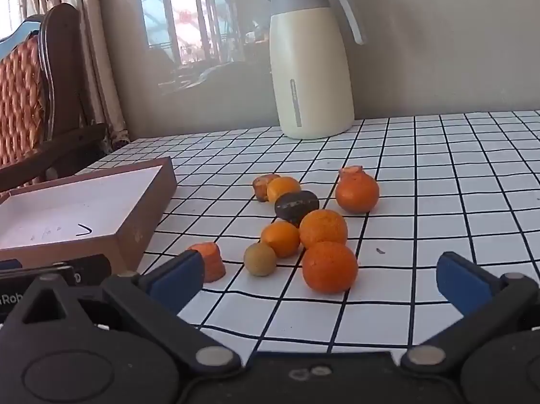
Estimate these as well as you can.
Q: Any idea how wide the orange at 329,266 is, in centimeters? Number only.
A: 3.9
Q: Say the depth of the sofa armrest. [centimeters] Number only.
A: 55.7
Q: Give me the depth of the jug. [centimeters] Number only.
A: 55.7
